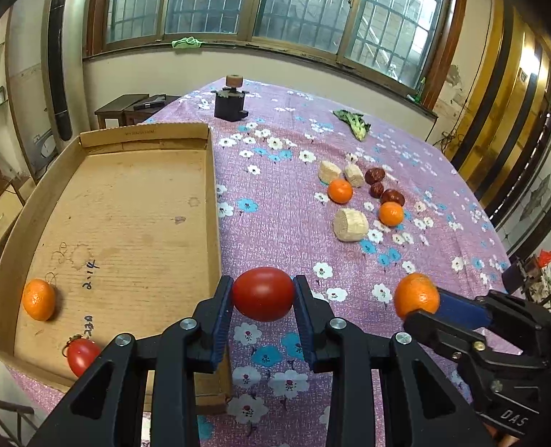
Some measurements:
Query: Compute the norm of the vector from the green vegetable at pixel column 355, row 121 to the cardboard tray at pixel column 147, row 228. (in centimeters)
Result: 57.2 centimeters
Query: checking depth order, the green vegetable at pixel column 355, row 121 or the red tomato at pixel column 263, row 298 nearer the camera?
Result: The red tomato
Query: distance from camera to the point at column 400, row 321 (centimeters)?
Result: 18.3 centimeters
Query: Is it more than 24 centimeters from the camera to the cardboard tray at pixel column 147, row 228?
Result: Nope
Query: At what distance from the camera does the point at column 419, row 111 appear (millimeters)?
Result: 1141 millimeters
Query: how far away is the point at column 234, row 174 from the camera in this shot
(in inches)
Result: 11.1 inches
